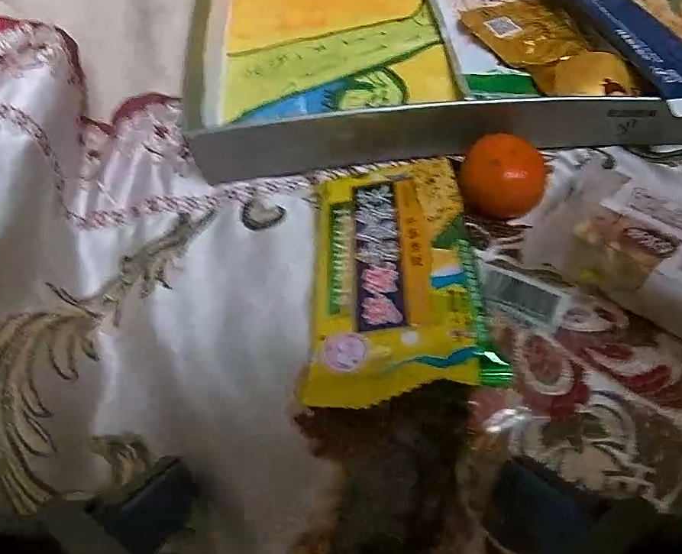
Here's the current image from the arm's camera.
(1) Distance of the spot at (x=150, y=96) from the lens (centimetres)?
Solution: 27.7
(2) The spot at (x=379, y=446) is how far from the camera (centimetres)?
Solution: 15.1
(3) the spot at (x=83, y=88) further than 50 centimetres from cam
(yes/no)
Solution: No
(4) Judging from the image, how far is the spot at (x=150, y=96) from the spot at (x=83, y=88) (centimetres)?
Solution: 3.7
